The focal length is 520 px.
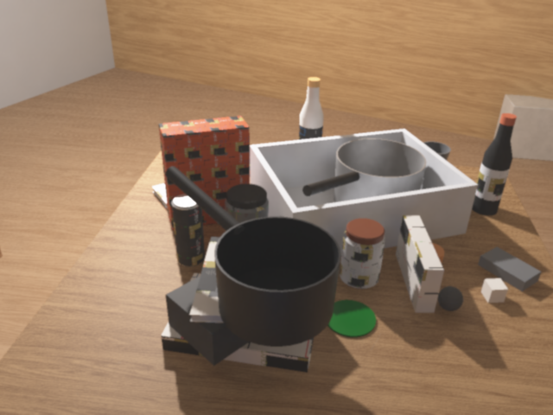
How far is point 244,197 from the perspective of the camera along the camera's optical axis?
0.979m

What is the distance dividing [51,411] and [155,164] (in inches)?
29.23

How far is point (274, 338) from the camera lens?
665 millimetres

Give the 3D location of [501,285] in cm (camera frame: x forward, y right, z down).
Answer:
(90.5, 40.2, 14.0)

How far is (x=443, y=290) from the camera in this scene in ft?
2.887

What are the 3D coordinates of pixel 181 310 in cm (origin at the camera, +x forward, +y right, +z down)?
(75.6, -13.9, 15.0)

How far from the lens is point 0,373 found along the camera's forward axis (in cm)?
76.3

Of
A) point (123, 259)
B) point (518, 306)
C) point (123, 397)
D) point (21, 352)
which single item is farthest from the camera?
point (123, 259)

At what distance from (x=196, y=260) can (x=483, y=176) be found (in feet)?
2.140

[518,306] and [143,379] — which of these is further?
[518,306]

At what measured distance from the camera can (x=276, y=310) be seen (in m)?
0.638

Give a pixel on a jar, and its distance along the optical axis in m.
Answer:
(362, 253), 0.890 m

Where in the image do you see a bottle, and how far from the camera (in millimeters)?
(495, 169), 1104 millimeters

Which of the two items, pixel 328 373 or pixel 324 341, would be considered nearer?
pixel 328 373

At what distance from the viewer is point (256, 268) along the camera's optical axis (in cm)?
80.1

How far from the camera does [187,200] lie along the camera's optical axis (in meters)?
0.933

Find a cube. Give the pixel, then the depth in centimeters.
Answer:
(494, 290), 89.7 centimeters

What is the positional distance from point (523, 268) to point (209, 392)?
2.042 feet

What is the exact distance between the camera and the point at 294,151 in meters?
1.204

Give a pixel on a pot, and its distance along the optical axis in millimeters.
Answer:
(373,163), 1260 millimeters

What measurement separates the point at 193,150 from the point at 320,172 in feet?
1.199
